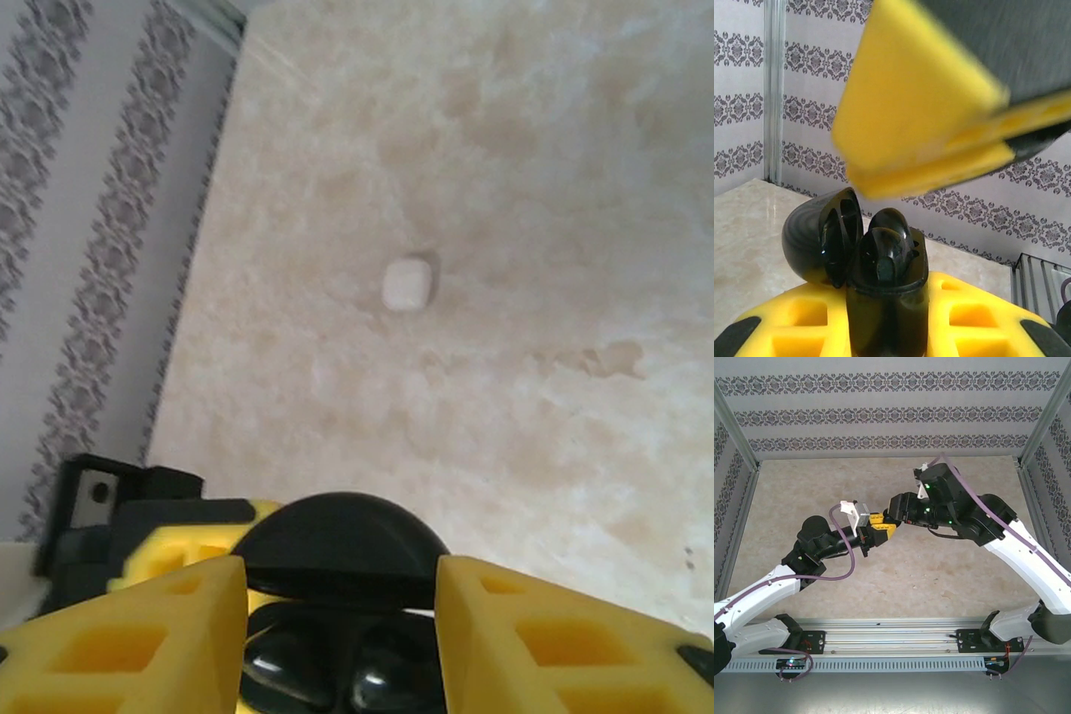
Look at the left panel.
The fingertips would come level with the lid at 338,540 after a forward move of 0.9cm.
